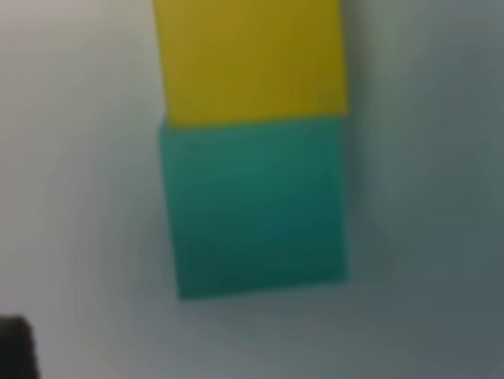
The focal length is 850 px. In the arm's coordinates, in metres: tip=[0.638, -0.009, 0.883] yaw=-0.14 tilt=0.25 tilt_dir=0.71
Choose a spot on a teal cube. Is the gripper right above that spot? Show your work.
Teal cube: pixel (256, 190)
Going straight down, the gripper lands at: (296, 181)
Error right in the image: about -0.010 m
Error up in the image: about -0.002 m
Image right, in the arm's axes = (cos(yaw), sin(yaw)) = (cos(-0.14), sin(-0.14)) = (0.990, -0.140)
Image up, in the arm's axes = (-sin(yaw), cos(yaw)) = (0.140, 0.990)
Move = error right * image right + error up * image up = -0.010 * (0.990, -0.140) + (-0.002) * (0.140, 0.990) = (-0.010, -0.001) m
New position = tip + move = (0.638, -0.009) + (-0.010, -0.001) = (0.628, -0.010) m
Length of the move = sqrt((-0.010)^2 + (-0.001)^2) = 0.010 m
Lined up (within 0.02 m)? 0.010 < 0.02, so yes
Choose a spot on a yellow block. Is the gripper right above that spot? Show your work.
Yellow block: pixel (246, 3)
Going straight down, the gripper lands at: (296, 181)
Error right in the image: about -0.011 m
Error up in the image: about 0.042 m
Image right, in the arm's axes = (cos(yaw), sin(yaw)) = (cos(-0.14), sin(-0.14)) = (0.990, -0.140)
Image up, in the arm's axes = (-sin(yaw), cos(yaw)) = (0.140, 0.990)
Move = error right * image right + error up * image up = -0.011 * (0.990, -0.140) + 0.042 * (0.140, 0.990) = (-0.005, 0.043) m
New position = tip + move = (0.638, -0.009) + (-0.005, 0.043) = (0.633, 0.034) m
Length of the move = sqrt((-0.005)^2 + 0.043^2) = 0.043 m
Lined up (within 0.02 m)? 0.043 >= 0.02, so no
